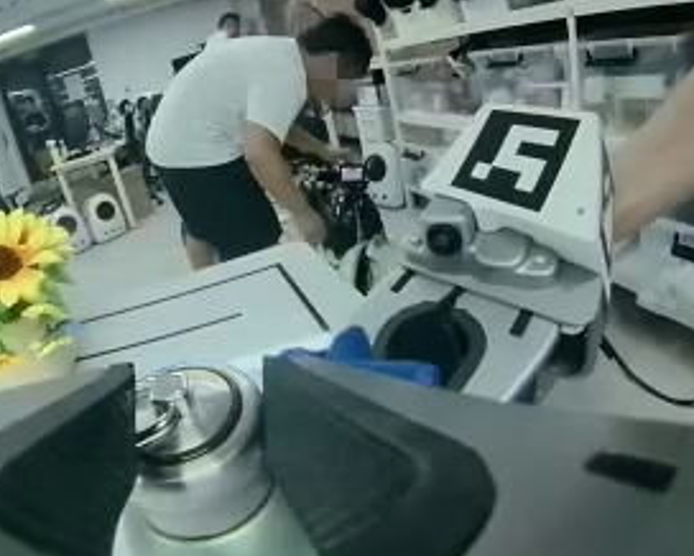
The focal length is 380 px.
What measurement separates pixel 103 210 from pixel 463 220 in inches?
133.44

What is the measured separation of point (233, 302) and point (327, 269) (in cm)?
11.4

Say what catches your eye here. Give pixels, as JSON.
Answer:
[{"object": "pale green drink bottle", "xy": [213, 529]}]

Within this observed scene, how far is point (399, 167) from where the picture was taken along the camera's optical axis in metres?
2.388

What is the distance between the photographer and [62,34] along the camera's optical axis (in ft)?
9.735

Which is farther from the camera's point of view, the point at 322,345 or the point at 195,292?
the point at 195,292

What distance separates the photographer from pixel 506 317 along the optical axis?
7.32 inches

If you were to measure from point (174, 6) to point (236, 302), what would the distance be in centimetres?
483.1

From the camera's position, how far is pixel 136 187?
3.047 metres

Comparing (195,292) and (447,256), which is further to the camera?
(195,292)

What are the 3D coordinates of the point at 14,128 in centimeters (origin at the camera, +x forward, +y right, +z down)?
(326.6, -400.4, -168.6)

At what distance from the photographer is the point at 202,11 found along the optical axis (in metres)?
3.694

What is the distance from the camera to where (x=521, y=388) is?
167 millimetres

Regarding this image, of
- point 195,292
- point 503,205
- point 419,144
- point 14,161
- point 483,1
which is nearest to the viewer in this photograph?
point 503,205

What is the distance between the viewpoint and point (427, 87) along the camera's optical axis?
1928 mm

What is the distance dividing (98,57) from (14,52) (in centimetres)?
108.9

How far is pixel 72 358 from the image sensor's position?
0.315 meters

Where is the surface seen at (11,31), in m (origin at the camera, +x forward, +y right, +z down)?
(2.506, -3.533, -2.613)
